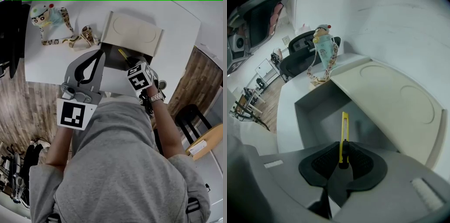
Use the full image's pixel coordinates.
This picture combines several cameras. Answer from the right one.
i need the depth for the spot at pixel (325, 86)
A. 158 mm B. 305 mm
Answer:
A. 158 mm
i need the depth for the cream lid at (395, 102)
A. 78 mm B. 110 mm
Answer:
A. 78 mm
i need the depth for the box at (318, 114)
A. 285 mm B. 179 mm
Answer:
B. 179 mm
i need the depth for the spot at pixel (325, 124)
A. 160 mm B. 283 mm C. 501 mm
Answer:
A. 160 mm
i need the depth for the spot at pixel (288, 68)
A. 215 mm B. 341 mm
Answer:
B. 341 mm
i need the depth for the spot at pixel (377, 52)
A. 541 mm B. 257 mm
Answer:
B. 257 mm
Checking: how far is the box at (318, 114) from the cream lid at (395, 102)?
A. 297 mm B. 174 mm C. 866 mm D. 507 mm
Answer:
B. 174 mm
